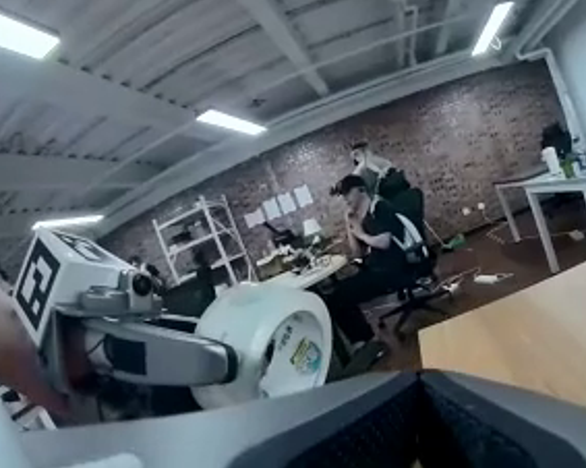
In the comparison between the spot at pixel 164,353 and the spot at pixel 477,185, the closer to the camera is the spot at pixel 164,353.
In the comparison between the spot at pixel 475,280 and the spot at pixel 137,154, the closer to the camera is the spot at pixel 475,280.
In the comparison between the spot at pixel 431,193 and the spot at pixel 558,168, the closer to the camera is the spot at pixel 558,168.
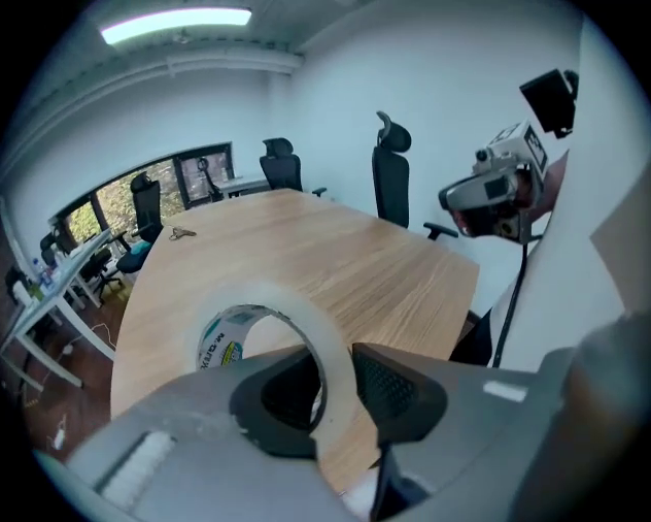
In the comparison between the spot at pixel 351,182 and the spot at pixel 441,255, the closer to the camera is the spot at pixel 441,255.
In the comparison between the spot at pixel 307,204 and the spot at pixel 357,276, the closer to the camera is the spot at pixel 357,276.
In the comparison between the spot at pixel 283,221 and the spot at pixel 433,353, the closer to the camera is the spot at pixel 433,353.
